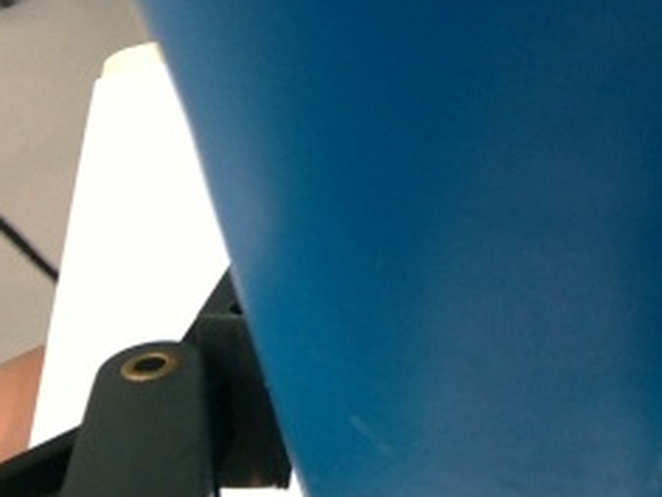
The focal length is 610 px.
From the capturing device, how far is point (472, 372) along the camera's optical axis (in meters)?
0.05

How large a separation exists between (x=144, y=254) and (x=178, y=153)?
101mm

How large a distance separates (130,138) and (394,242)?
47.5 cm

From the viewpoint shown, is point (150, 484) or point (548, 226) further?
point (150, 484)

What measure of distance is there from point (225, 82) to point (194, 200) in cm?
38.1

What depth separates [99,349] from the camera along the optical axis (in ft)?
1.12

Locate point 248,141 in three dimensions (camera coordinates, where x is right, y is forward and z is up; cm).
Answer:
(-0.6, 4.3, 0.7)

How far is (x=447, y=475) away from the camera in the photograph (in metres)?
0.06

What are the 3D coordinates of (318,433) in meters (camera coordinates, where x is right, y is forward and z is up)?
(-0.001, 0.066, -0.020)

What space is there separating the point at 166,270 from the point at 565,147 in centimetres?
35.4

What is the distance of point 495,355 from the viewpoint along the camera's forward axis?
49 mm

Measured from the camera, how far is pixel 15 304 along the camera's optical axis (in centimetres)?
99.3

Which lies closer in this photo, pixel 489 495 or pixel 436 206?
pixel 436 206

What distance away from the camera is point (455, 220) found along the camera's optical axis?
41 mm

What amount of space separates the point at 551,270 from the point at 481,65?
0.053ft

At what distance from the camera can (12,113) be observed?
1.31 meters

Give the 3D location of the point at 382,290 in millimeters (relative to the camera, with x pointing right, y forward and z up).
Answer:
(4, 47, -3)

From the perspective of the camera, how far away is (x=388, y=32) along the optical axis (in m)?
0.03

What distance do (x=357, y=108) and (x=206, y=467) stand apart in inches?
1.74

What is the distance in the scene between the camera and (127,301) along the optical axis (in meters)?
0.36

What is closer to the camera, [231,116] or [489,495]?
[231,116]
